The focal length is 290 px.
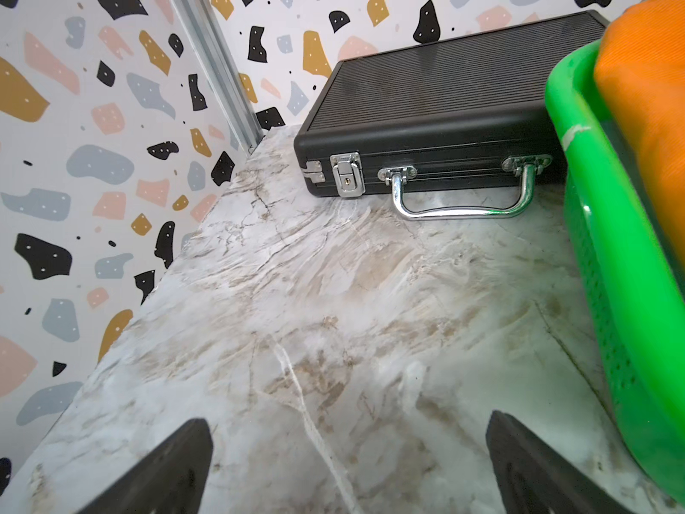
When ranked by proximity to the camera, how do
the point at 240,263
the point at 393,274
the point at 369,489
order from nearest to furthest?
the point at 369,489
the point at 393,274
the point at 240,263

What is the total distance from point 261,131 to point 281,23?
5.97 inches

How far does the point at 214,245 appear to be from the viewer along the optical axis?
303 mm

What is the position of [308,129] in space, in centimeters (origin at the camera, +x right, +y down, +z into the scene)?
(-3.2, -11.0, 27.0)

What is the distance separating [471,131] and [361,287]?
0.142 m

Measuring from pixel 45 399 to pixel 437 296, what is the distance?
0.353 meters

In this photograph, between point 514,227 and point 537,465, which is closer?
point 537,465

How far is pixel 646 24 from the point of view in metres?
0.144

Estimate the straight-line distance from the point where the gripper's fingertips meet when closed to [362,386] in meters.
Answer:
0.084

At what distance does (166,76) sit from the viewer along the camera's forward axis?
378mm

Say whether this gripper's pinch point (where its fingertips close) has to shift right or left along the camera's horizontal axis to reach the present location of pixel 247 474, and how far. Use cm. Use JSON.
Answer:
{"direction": "left", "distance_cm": 5.5}

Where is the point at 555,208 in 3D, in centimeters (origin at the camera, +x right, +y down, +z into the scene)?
(17.0, -3.6, 22.4)

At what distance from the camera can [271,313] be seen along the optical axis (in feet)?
0.747

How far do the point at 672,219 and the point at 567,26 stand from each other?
29.6 cm

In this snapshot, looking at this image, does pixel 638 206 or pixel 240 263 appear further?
pixel 240 263

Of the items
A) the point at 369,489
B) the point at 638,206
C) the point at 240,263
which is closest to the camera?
the point at 638,206

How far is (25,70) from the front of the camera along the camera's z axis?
0.843 feet

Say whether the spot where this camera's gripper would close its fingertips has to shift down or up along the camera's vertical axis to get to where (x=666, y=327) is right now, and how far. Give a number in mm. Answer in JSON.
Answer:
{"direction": "up", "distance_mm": 33}

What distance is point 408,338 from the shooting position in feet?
0.613

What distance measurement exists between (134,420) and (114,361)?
0.208 ft

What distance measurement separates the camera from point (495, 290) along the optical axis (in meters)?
0.193

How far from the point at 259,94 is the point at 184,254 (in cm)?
29.0

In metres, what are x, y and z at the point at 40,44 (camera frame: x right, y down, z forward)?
(-0.267, -0.177, 0.266)

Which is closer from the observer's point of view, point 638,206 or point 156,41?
point 638,206

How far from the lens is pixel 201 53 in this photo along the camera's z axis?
0.419 m

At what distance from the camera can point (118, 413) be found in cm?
20.4

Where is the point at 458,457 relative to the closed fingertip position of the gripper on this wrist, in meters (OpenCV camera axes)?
(0.056, 0.041, 0.046)
